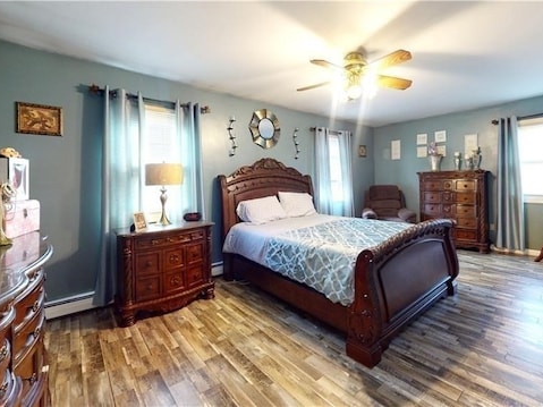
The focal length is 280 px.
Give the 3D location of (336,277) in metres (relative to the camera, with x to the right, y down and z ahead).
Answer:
(0.50, 0.56, 2.09)

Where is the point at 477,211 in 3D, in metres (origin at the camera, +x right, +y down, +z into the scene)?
(3.38, 0.13, 4.31)

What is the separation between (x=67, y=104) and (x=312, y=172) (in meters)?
3.36

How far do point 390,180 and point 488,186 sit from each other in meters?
1.82

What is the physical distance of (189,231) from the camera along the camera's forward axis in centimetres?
298

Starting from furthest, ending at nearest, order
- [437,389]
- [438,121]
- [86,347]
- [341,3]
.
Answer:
[438,121], [86,347], [341,3], [437,389]

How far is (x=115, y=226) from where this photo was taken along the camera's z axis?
3.08 meters

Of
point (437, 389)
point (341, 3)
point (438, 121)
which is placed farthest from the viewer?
point (438, 121)

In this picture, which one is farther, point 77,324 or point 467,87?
point 467,87

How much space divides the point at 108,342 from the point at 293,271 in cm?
157

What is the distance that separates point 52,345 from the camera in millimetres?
2358

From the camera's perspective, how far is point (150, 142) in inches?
134

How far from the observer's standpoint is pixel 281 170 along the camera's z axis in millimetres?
4425

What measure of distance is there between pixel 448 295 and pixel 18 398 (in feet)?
10.7

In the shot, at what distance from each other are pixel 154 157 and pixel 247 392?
8.75 feet

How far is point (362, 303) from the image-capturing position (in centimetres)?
188

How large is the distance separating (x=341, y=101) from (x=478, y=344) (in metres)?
3.46

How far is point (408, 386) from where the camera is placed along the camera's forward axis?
64.8 inches

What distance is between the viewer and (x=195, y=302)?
3.07 m

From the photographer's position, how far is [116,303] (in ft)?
9.33

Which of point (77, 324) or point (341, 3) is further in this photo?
point (77, 324)

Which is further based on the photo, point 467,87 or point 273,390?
point 467,87

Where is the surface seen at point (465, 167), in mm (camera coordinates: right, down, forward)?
(3470, -647, 4725)
